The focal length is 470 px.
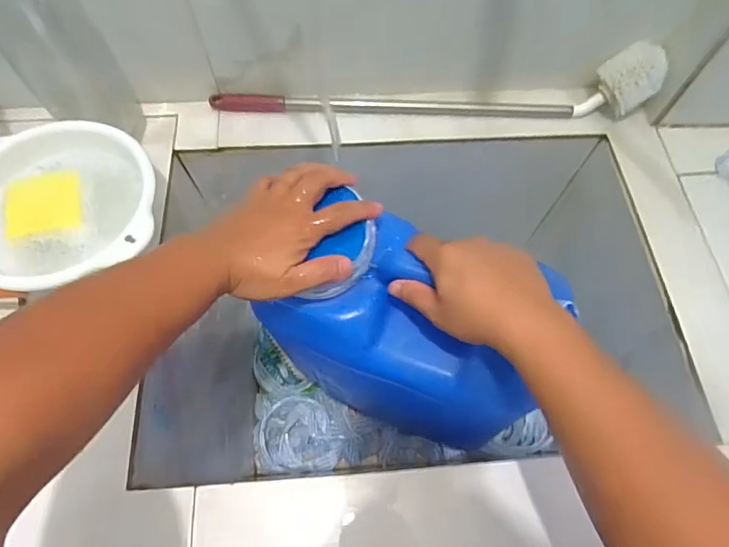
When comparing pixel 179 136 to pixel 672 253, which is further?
pixel 179 136

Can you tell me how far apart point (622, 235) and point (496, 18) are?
0.317m

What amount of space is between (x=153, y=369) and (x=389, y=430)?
1.463 feet

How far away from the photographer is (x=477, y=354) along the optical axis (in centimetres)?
41.8

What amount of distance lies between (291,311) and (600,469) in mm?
302

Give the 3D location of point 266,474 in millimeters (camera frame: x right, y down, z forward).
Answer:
(-169, 348, 807)

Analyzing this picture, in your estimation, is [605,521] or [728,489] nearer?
[728,489]

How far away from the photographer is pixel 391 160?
26.02 inches

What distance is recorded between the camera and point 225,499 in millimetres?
444

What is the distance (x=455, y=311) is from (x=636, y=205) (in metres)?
0.371

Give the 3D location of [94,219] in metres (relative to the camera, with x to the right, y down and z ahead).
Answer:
(-0.304, -0.060, 0.527)

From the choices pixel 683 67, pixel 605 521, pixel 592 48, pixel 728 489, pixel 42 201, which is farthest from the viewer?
pixel 592 48

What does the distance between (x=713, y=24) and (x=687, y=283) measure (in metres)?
0.298

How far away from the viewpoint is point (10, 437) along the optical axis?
205 millimetres

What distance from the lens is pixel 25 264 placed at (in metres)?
0.499

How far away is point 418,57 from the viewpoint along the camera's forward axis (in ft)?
2.007

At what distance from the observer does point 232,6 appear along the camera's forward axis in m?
0.551

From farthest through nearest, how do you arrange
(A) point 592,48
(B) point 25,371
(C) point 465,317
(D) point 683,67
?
(A) point 592,48
(D) point 683,67
(C) point 465,317
(B) point 25,371

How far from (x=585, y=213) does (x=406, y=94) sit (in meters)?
0.307

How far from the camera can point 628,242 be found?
60.0cm

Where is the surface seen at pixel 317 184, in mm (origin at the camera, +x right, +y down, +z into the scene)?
(-45, -84, 441)

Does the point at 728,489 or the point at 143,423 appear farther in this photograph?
the point at 143,423

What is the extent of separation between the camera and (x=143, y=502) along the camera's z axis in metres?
0.435
